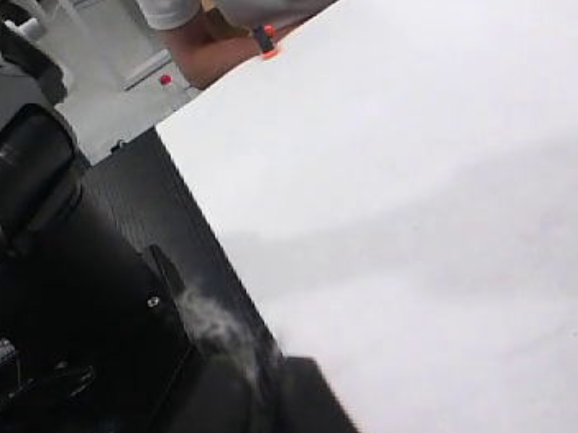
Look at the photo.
[INFO] sensor-to-point at (452,53) distance: 58.2 cm.
[INFO] distance the point at (366,69) to the point at (452,53): 7.6 cm.
[INFO] foreground pick, the point at (554,35) vs the point at (366,69): The point at (554,35).
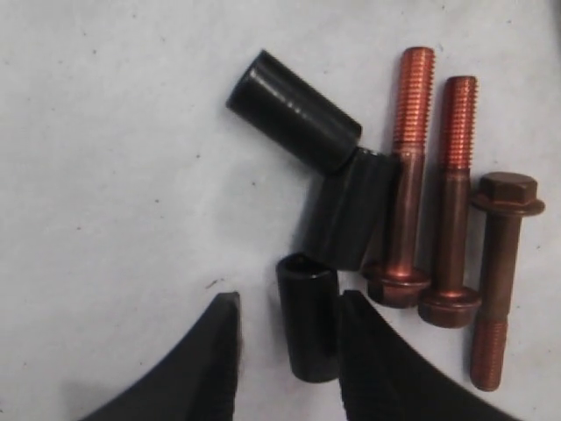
[INFO] sensor-to-point at (507,254) distance: 13.1 cm.
[INFO] distance the point at (129,309) to the point at (495,96): 12.9 cm.
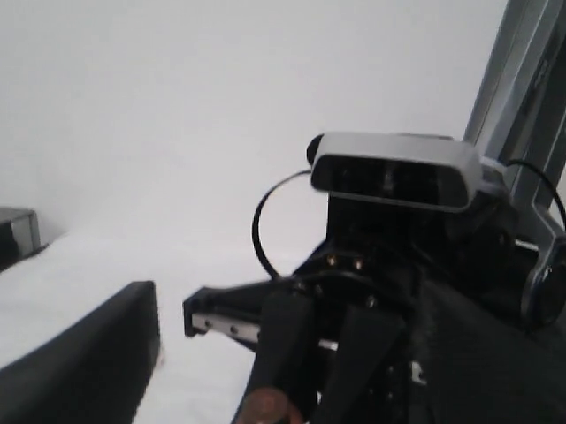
[INFO] sensor-to-point at (317,288) distance: 20.1 cm.
[INFO] distance the point at (390,294) to the point at (61,276): 63.1 cm.
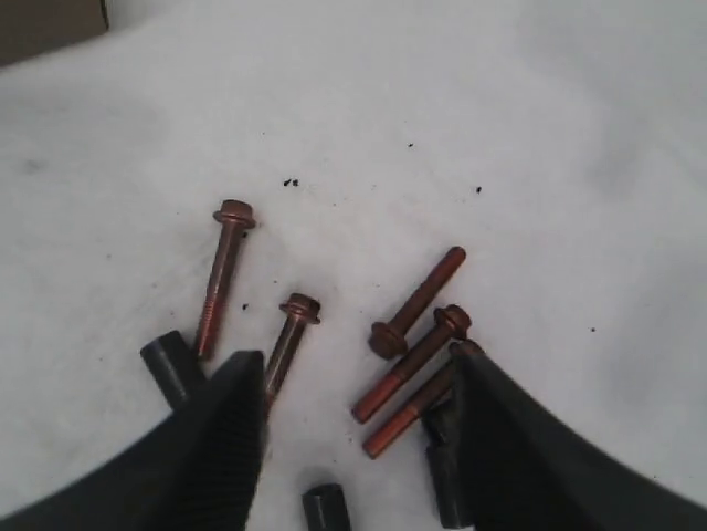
[INFO] sensor-to-point at (618,205) distance: 34.1 cm.
[INFO] distance the point at (164,110) to the point at (618,205): 27.1 cm.
